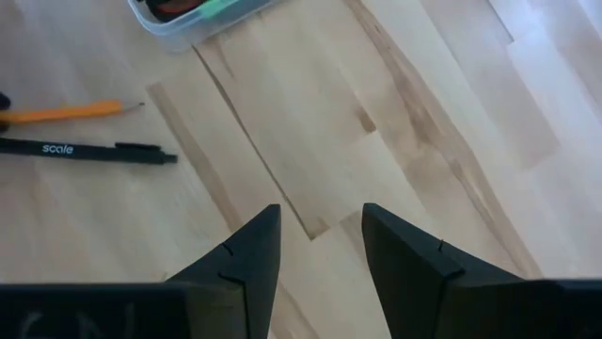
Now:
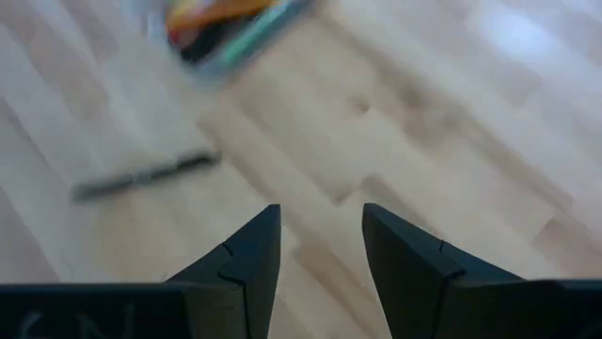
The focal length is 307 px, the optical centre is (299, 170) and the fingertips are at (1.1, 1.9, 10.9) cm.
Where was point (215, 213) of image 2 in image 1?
[158, 223]
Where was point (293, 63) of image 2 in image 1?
[294, 42]
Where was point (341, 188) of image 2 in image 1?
[316, 225]
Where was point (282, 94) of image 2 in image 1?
[272, 82]
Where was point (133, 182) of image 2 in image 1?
[46, 155]
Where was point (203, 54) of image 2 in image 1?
[174, 1]
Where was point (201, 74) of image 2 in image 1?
[169, 26]
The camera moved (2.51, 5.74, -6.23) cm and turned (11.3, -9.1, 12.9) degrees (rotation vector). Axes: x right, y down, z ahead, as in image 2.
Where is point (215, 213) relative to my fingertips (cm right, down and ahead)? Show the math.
In image 1: (158, 223)
Lens distortion: small
Corrected for the turn = (158, 223) rotated by (-11.3, 9.1, -12.9) degrees = (228, 309)
Parallax in y = 309 - 213 = 96 px
Pixels from centre = 309 - 170 = 139 px
Depth = (focal length · move down - pixels from centre · move ahead) / parallax = (307 · 5.74 - 139 · (-6.23)) / 96 = (1762.18 - (-865.97)) / 96 = 2628.15 / 96 = 27.4 cm
Right of the camera = (x - centre x) · depth / focal length = (215 - 299) · 27.4 / 307 = -7.5 cm
Down from the camera = (y - centre y) · depth / focal length = (213 - 170) · 27.4 / 307 = 3.8 cm
Offset = (right, down, depth) - fingertips = (-7.5, 3.8, 27.4) - (1.1, 1.9, 10.9) = (-8.6, 1.9, 16.5) cm
If I closed now, would that point be between the fingertips? no
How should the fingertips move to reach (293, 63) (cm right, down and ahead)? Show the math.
In image 1: (294, 42)
Lens distortion: small
Corrected for the turn = (294, 42) rotated by (-11.3, 9.1, -12.9) degrees = (321, 107)
Parallax in y = 107 - 63 = 44 px
Pixels from centre = 107 - 170 = -63 px
Depth = (focal length · move down - pixels from centre · move ahead) / parallax = (307 · 5.74 - (-63) · (-6.23)) / 44 = (1762.18 - 392.49) / 44 = 1369.69 / 44 = 31.1 cm
Right of the camera = (x - centre x) · depth / focal length = (293 - 299) · 31.1 / 307 = -0.6 cm
Down from the camera = (y - centre y) · depth / focal length = (63 - 170) · 31.1 / 307 = -10.8 cm
Offset = (right, down, depth) - fingertips = (-0.6, -10.8, 31.1) - (1.1, 1.9, 10.9) = (-1.7, -12.7, 20.2) cm
If I closed now, would that point be between the fingertips? no
